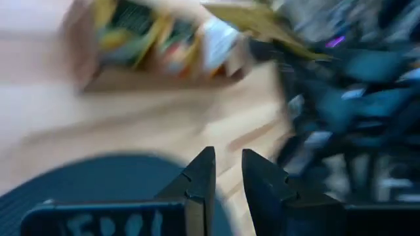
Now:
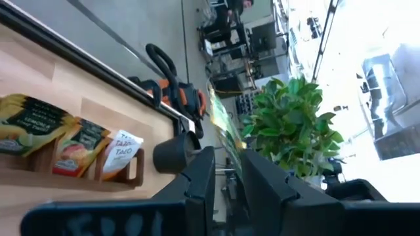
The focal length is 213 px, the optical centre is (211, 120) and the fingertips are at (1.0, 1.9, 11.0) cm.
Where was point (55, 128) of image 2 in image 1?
[151, 23]
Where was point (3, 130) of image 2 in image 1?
[111, 38]
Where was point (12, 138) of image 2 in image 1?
[121, 45]
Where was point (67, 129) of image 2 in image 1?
[163, 23]
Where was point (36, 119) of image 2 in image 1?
[131, 16]
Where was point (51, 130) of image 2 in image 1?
[149, 27]
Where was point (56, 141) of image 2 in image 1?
[156, 40]
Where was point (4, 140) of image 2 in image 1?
[115, 49]
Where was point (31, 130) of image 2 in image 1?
[132, 31]
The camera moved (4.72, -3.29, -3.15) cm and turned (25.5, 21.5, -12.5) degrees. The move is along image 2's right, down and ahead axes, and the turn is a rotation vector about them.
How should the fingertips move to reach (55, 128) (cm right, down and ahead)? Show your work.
Same point in image 1: (151, 23)
Lens distortion: small
Without the rotation = (151, 23) rotated by (-25.5, -21.5, 12.5) degrees = (78, 97)
Parallax in y = 97 - 128 = -31 px
Pixels from centre = 97 - 120 = -23 px
Depth = (focal length * move down - pixels from centre * move ahead) / parallax = (213 * (-3.29) - (-23) * (-3.15)) / (-31) = (-700.77 - 72.45) / (-31) = -773.22 / (-31) = 24.9 cm
Right of the camera: about -18.5 cm
Down from the camera: about 1.0 cm
From the fingertips = (right, down, depth) - fingertips = (-18.5, 1.0, 24.9) - (1.0, 1.9, 11.0) = (-19.5, -0.9, 13.9) cm
Would the fingertips close on that exact spot? no
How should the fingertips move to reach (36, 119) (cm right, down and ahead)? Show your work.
Same point in image 1: (131, 16)
Lens distortion: small
Without the rotation = (131, 16) rotated by (-25.5, -21.5, 12.5) degrees = (58, 84)
Parallax in y = 84 - 119 = -35 px
Pixels from centre = 84 - 120 = -36 px
Depth = (focal length * move down - pixels from centre * move ahead) / parallax = (213 * (-3.29) - (-36) * (-3.15)) / (-35) = (-700.77 - 113.4) / (-35) = -814.17 / (-35) = 23.3 cm
Right of the camera: about -19.5 cm
Down from the camera: about 0.0 cm
From the fingertips = (right, down, depth) - fingertips = (-19.5, 0.0, 23.3) - (1.0, 1.9, 11.0) = (-20.5, -1.9, 12.3) cm
Would the fingertips close on that exact spot? no
